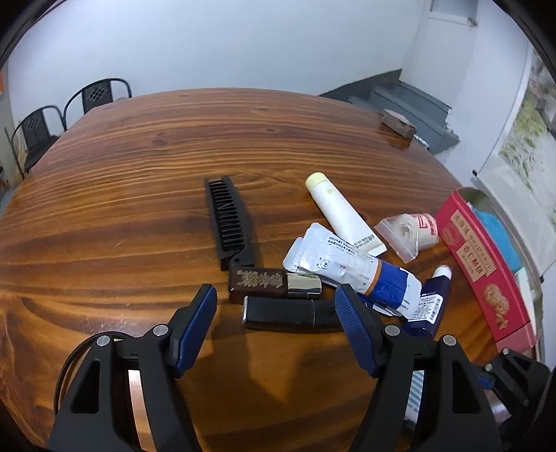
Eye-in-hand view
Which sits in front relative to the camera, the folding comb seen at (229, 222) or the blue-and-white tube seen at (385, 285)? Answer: blue-and-white tube
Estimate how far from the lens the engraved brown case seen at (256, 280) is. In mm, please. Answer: 126
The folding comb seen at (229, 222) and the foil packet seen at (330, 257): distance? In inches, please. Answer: 3.1
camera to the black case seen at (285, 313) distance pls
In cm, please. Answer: 11.9
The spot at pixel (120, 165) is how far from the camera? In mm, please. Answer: 210
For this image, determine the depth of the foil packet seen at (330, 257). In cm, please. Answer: 13.7
